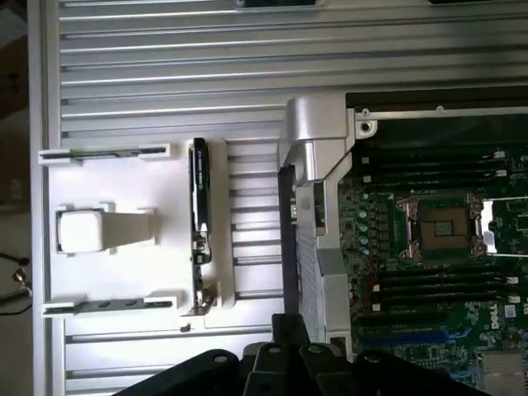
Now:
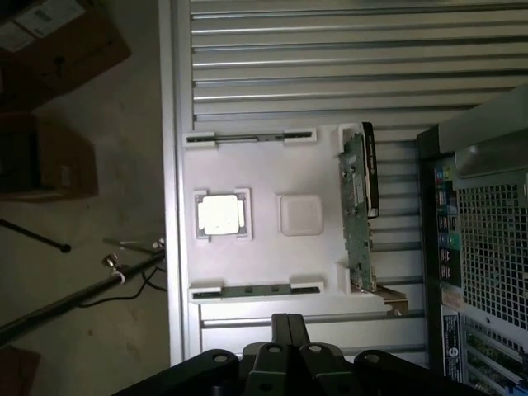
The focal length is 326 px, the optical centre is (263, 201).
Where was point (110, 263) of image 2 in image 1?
[19, 278]
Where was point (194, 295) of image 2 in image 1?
[47, 310]
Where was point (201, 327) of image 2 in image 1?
[65, 342]
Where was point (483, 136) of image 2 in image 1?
[286, 150]
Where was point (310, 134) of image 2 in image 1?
[164, 149]
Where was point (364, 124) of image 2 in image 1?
[196, 139]
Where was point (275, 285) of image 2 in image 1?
[135, 299]
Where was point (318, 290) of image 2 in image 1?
[171, 304]
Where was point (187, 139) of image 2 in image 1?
[42, 156]
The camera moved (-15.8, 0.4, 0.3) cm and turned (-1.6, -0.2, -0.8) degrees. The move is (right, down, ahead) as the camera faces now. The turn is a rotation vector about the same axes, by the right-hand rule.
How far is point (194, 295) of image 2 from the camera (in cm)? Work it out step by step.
In image 1: (47, 310)
Lens distortion: small
With the camera's turn undone = (47, 310) rotated by (1.6, 0.2, 0.8) degrees = (49, 297)
Shift in x = 49 - 194 = -145 px
Pixels from centre = 49 - 263 = -214 px
Depth = (focal length * move right - pixels from centre * move ahead) / shift = (326 * (-15.8) - (-214) * 0.3) / (-145) = (-5150.8 - (-64.2)) / (-145) = -5086.6 / (-145) = 35.1 cm
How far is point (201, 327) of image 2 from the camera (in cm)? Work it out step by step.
In image 1: (65, 342)
Lens distortion: small
With the camera's turn undone = (65, 342) rotated by (1.6, 0.2, 0.8) degrees = (67, 328)
Shift in x = 67 - 201 = -134 px
Pixels from centre = 67 - 263 = -196 px
Depth = (focal length * move right - pixels from centre * move ahead) / shift = (326 * (-15.8) - (-196) * 0.3) / (-134) = (-5150.8 - (-58.8)) / (-134) = -5092 / (-134) = 38.0 cm
